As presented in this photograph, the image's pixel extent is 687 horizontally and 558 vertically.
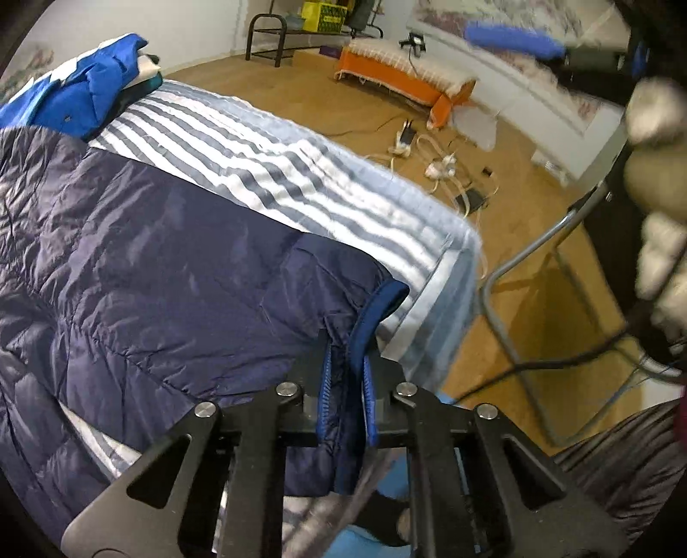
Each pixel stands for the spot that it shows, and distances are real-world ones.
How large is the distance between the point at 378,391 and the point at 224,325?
94 millimetres

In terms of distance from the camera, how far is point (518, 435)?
0.05 metres

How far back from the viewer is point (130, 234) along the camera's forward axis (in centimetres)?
13.7

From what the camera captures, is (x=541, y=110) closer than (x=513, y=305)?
No

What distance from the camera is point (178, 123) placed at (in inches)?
9.48

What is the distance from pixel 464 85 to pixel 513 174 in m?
0.63

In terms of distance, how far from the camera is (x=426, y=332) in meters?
0.17

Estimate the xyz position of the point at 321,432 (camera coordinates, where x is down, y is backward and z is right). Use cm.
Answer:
(4.5, -6.4, -0.6)

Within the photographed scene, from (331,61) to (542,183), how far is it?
1.62 meters

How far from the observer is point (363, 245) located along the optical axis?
198 millimetres

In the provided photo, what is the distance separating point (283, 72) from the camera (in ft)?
4.22

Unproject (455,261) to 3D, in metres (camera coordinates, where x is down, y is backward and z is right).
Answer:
(-0.009, -0.208, 0.094)

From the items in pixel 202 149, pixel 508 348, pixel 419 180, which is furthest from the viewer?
pixel 419 180

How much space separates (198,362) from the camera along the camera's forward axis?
11.7 cm

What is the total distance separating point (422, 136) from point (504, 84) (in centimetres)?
171.1

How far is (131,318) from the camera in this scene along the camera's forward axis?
115 mm

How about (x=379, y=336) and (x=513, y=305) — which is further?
(x=513, y=305)

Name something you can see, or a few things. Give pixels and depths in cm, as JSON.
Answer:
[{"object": "striped mattress", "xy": [301, 172], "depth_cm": 21.9}, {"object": "navy jacket", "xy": [142, 258], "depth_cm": 13.4}]
